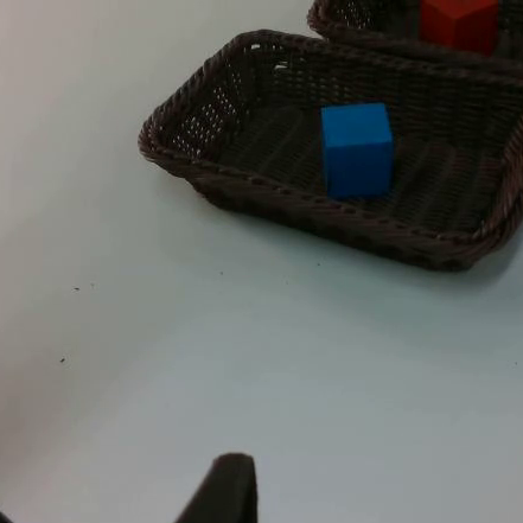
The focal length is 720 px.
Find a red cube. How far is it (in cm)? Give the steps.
Position in the image: (458, 21)
Opposite edges: (420, 27), (496, 27)
Size in the image = 496 − 420 = 76 px
Actual size ≈ 6.6 cm
Depth = focal length × actual size / size in the image = 720 × 6.6 / 76 = 62.5 cm
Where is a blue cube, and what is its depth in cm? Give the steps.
Position in the image: (357, 147)
Opposite edges: (356, 105), (359, 197)
Size in the image = √((359 − 356)² + (197 − 105)²) = 92 px
Actual size ≈ 6.9 cm
Depth = focal length × actual size / size in the image = 720 × 6.9 / 92 = 54.0 cm
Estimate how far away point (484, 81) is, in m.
0.56
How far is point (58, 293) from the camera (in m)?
0.54
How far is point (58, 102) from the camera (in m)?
0.71
